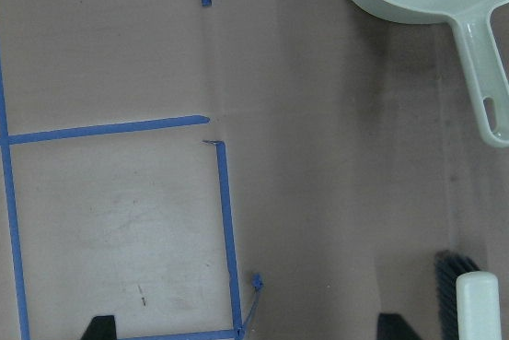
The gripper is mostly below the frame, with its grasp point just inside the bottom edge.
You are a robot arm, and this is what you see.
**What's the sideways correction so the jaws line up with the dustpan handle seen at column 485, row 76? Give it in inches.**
Right: 8.8 inches.

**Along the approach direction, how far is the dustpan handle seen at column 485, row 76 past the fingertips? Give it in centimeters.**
~23.5 centimeters.

